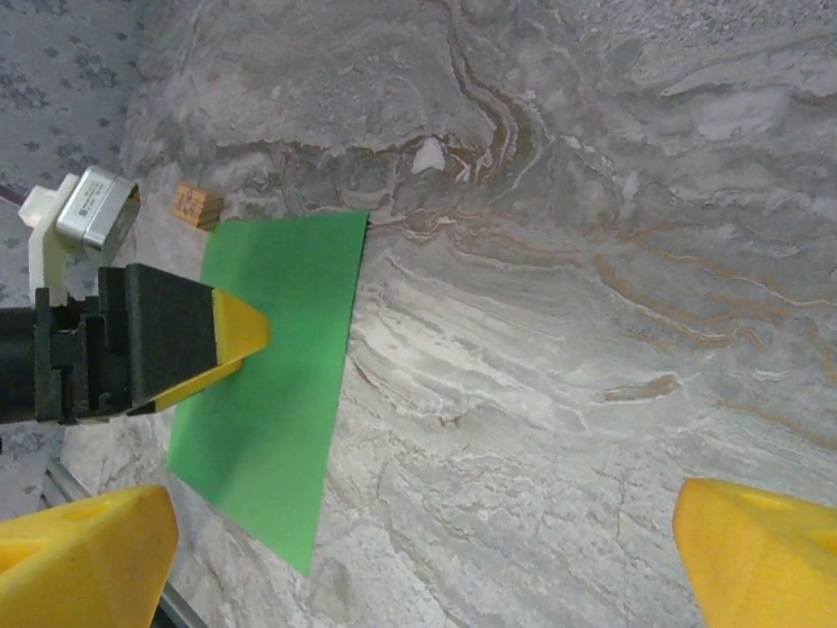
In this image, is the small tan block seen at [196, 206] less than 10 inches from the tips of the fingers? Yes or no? no
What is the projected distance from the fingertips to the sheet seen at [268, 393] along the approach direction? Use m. Estimated 0.197 meters.
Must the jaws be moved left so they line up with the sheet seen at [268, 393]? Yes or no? yes
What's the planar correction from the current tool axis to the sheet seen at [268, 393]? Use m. It's 0.094 meters to the left and 0.107 meters down in the gripper's frame.
